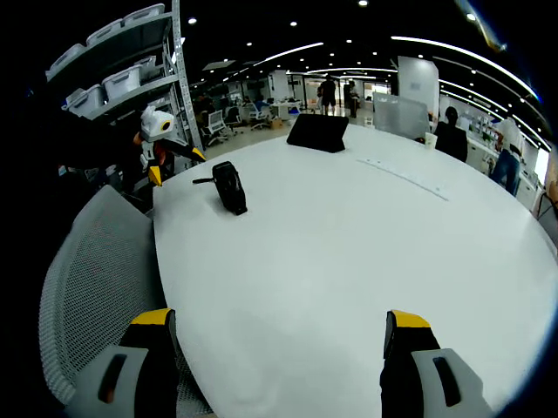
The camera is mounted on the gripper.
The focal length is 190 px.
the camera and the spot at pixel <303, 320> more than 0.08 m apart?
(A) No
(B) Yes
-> (B)
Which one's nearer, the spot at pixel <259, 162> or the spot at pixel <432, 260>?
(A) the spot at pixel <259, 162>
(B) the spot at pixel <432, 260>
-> (B)
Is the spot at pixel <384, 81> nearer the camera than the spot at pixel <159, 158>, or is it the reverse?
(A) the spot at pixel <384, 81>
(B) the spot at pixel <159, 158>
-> (B)
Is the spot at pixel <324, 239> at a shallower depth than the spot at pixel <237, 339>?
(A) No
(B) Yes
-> (A)
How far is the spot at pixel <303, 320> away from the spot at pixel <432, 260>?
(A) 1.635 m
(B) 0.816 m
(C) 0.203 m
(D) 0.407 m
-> (C)
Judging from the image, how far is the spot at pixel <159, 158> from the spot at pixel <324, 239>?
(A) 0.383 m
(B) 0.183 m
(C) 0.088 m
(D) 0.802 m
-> (A)
